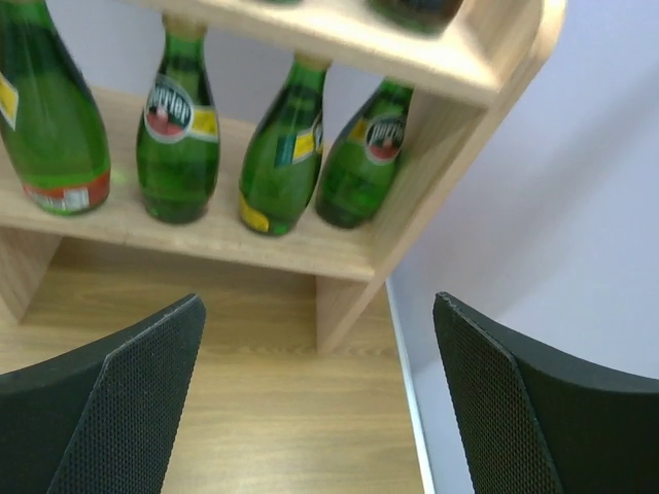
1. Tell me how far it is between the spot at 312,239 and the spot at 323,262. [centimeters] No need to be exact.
3 centimetres or so.
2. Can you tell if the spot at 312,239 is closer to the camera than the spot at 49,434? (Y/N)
N
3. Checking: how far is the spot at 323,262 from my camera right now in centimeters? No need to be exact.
Its depth is about 40 centimetres.
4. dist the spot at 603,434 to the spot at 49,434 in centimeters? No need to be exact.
Roughly 9 centimetres.
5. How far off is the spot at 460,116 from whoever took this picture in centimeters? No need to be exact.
Looks like 29 centimetres.
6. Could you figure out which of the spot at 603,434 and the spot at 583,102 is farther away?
Looks like the spot at 583,102.
